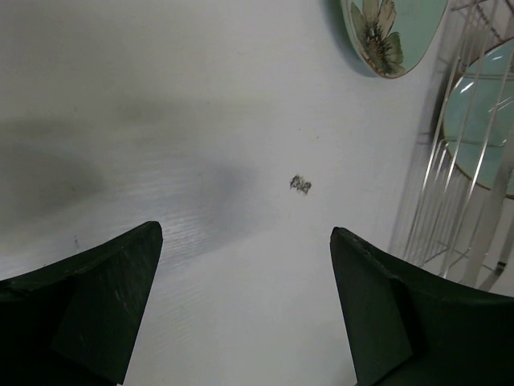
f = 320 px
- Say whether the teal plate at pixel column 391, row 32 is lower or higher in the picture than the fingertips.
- In the picture, the teal plate at pixel column 391, row 32 appears higher than the fingertips.
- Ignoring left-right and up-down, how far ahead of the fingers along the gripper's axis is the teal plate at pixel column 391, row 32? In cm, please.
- About 21.8 centimeters along the axis.
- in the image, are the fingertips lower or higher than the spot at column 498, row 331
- In the image, the fingertips appear higher than the spot at column 498, row 331.
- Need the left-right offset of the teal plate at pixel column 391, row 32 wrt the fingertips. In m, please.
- Around 0.128 meters right.
